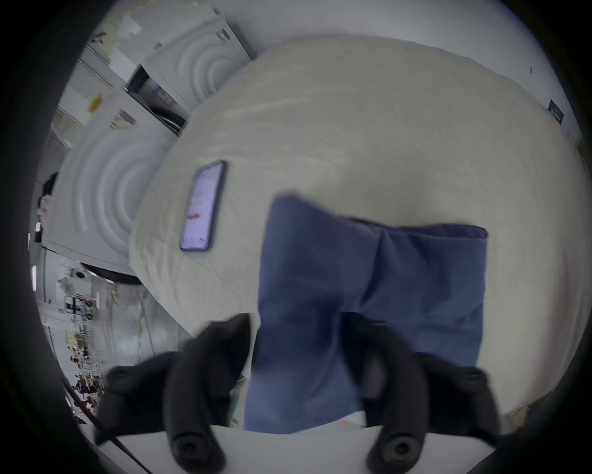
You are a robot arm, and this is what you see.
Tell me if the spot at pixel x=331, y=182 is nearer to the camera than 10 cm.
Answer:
No
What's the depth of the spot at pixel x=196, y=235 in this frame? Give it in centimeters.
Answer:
About 25.7 cm
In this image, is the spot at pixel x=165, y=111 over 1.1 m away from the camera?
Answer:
No
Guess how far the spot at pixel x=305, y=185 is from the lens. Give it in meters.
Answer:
About 0.217 m
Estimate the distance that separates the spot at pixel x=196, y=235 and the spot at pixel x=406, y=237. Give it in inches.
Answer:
About 11.6 in
